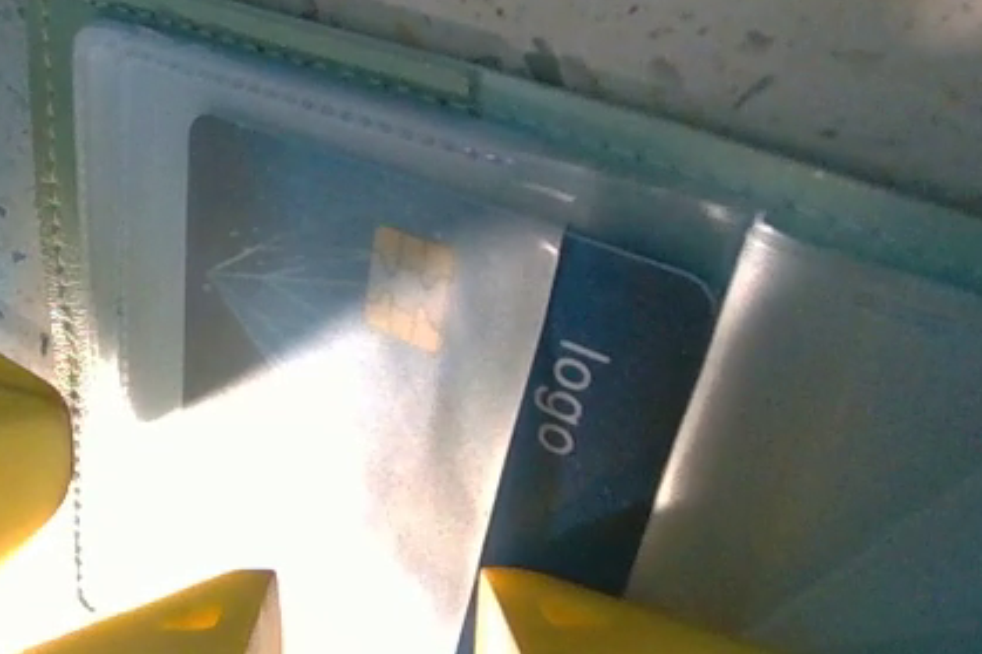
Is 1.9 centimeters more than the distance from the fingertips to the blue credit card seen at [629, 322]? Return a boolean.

false

